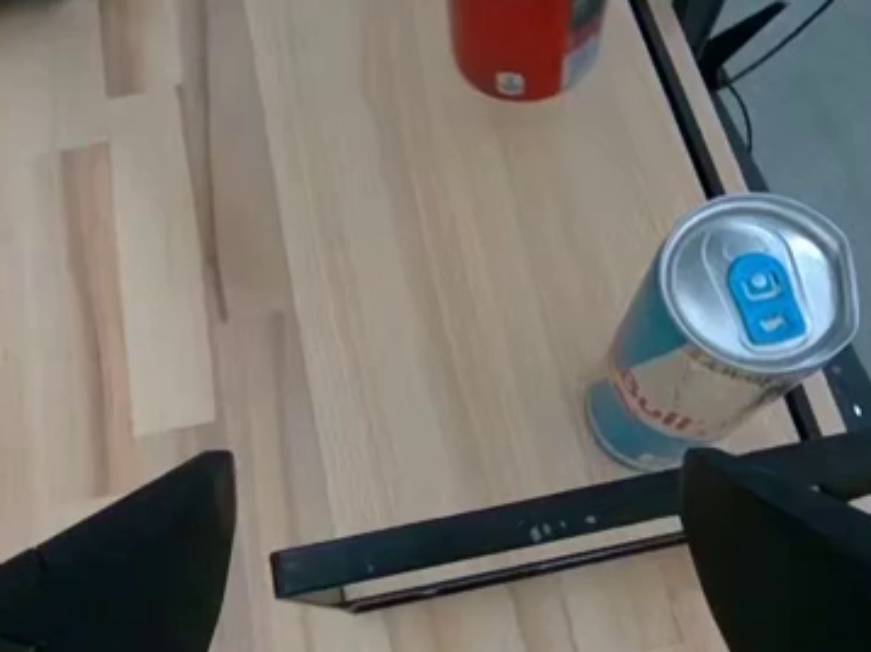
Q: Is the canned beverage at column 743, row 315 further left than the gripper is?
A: No
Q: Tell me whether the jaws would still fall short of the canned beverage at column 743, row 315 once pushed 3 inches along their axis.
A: Yes
